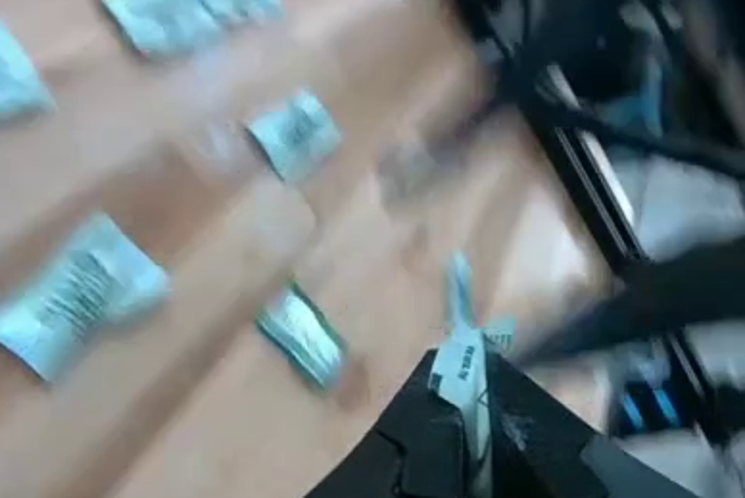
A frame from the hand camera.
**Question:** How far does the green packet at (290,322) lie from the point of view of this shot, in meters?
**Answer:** The green packet at (290,322) lies at roughly 0.298 m from the camera.

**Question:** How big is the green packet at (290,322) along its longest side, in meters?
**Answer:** Measured along its longest side, the green packet at (290,322) is about 0.051 m.

